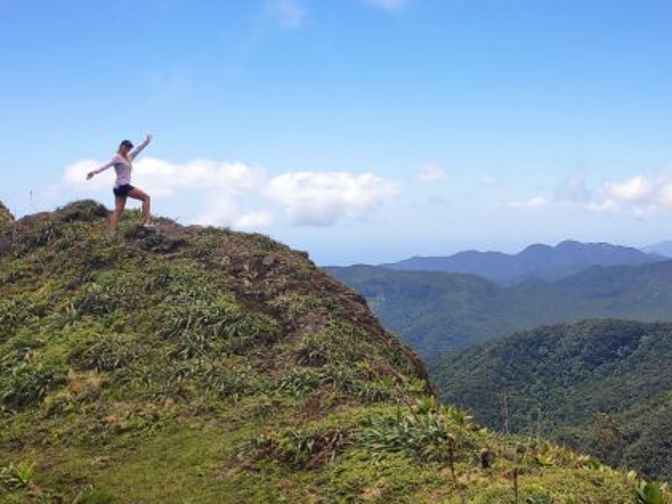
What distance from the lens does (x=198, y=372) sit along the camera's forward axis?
15897mm

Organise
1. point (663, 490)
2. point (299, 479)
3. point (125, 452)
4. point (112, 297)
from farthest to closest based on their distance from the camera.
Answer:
point (112, 297)
point (125, 452)
point (299, 479)
point (663, 490)

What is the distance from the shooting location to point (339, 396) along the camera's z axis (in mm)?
13753

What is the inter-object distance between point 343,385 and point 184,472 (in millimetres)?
3860

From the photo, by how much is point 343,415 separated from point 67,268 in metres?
13.7

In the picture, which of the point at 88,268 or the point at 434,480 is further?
the point at 88,268

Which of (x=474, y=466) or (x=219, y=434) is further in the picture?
(x=219, y=434)

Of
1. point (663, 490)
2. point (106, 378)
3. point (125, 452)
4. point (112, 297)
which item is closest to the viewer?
point (663, 490)

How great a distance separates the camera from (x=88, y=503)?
11.3 meters

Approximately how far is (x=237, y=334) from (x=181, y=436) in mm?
4444

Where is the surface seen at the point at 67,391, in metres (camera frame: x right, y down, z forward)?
(-5.85, 3.10, 15.69)

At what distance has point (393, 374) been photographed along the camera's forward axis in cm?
1612

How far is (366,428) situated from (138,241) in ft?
48.8

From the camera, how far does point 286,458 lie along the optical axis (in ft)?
37.9

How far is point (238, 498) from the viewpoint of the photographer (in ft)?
34.7

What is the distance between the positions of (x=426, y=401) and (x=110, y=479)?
5.69m

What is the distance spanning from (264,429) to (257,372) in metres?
2.94

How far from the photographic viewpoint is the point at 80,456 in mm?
13179

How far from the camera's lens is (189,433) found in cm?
1353

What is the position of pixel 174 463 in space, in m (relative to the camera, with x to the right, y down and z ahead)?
(-2.82, 3.80, 12.41)

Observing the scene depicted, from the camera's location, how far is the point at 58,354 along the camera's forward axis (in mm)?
17281

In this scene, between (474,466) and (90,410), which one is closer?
(474,466)

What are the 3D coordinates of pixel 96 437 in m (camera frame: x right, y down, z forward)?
(-4.62, 3.66, 13.83)
